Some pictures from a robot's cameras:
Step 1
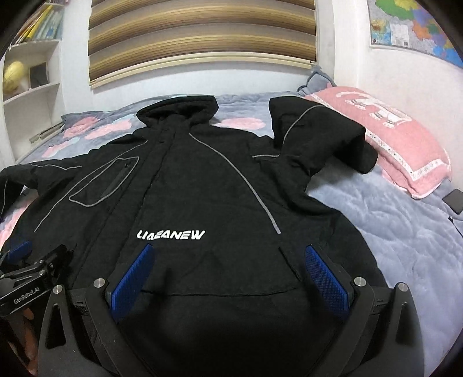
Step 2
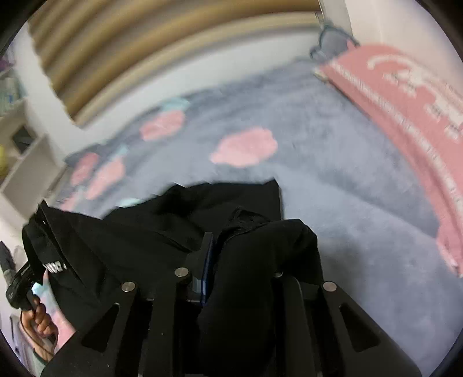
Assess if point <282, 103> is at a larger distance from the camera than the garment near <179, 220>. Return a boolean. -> true
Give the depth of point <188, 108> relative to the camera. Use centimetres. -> 65.2
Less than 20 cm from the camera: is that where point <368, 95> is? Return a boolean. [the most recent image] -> false
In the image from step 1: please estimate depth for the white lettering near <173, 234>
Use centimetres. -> 17.6
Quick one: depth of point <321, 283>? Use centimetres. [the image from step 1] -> 8.4
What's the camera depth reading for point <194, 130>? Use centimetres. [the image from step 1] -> 42.8
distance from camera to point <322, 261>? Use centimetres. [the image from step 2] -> 20.0
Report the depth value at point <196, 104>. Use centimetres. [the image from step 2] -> 64.4
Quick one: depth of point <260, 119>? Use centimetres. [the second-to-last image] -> 56.9
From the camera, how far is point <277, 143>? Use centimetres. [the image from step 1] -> 35.1
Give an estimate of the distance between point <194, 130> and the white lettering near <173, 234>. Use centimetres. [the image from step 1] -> 32.5
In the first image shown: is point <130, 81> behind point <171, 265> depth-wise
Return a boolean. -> true
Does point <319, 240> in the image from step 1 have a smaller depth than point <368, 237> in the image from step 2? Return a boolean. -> true
